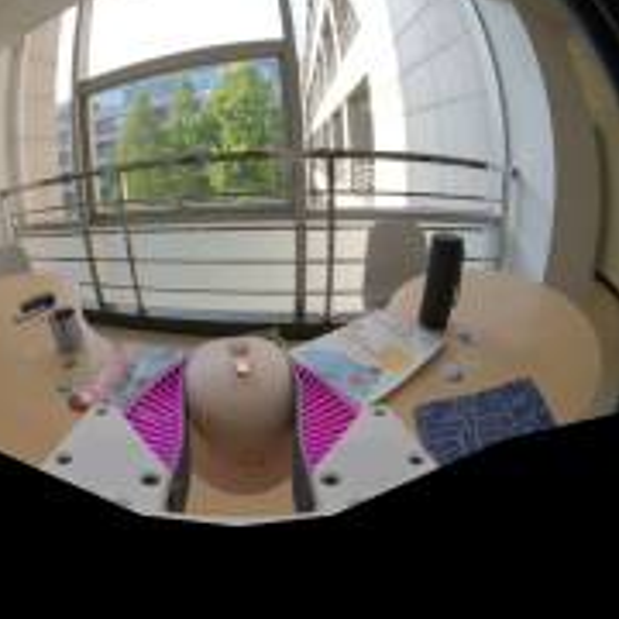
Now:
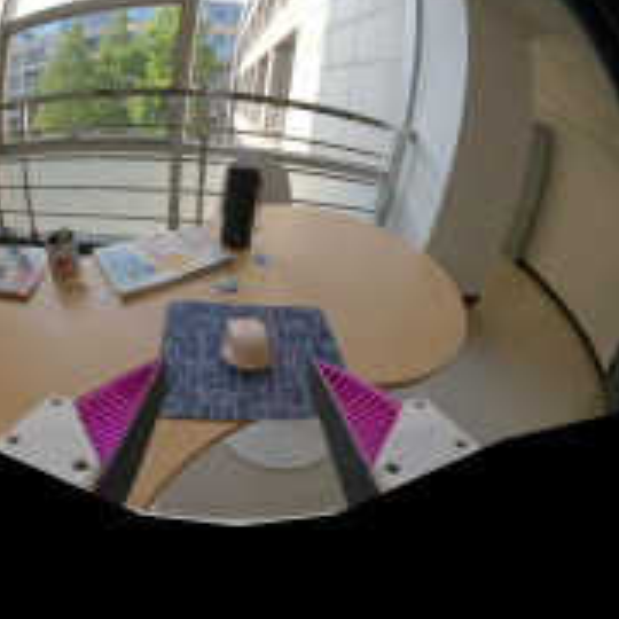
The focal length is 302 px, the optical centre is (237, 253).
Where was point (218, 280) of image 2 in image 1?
[443, 370]
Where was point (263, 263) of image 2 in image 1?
[468, 341]
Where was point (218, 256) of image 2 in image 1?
[432, 342]
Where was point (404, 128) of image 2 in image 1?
[505, 166]
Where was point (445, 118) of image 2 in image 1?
[539, 149]
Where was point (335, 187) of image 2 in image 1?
hidden
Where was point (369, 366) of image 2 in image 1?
[567, 414]
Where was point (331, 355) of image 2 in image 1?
[547, 417]
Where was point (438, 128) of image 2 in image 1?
[536, 161]
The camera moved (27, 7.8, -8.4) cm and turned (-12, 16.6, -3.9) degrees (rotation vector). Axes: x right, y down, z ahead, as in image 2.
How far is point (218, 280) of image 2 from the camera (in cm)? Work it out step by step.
Same point in image 1: (443, 370)
Lens distortion: too large to triangulate
Depth ~ 64.5 cm
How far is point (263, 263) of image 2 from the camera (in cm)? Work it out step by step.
Same point in image 1: (468, 341)
Lens distortion: too large to triangulate
Depth ~ 72.7 cm
